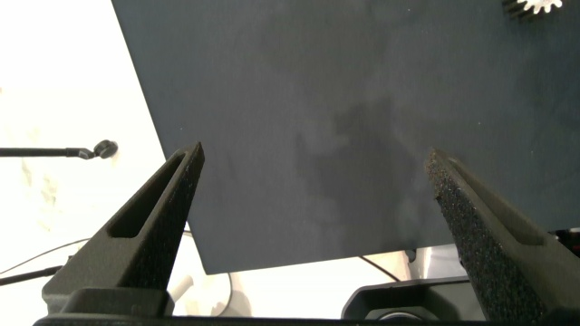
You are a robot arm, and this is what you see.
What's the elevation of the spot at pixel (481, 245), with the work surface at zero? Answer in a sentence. Its height is 246 millimeters.
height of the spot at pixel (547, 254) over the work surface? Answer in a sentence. Its height is 255 millimeters.
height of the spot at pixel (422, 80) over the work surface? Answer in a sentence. Its height is 0 millimeters.
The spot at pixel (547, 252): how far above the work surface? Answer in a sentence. Its height is 254 millimeters.
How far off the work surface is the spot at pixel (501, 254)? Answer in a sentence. Its height is 255 millimeters.
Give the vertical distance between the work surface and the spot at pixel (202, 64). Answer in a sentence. Its height is 0 millimeters.
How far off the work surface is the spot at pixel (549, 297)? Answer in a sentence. Its height is 267 millimeters.
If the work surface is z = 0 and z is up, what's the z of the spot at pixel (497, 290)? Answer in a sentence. Its height is 255 millimeters.
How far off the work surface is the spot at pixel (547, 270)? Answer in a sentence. Its height is 260 millimeters.
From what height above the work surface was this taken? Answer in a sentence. It's 334 millimeters up.
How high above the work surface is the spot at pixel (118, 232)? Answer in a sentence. It's 274 millimeters up.
